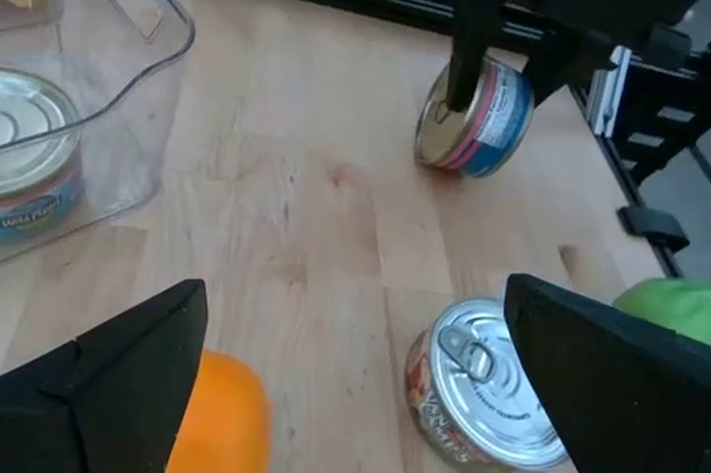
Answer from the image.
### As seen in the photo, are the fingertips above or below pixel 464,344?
above

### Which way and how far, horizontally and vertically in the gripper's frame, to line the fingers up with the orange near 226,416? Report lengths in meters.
0.038 m left, 0.066 m down

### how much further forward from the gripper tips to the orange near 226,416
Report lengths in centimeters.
3.2 cm

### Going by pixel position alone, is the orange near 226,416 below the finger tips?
yes

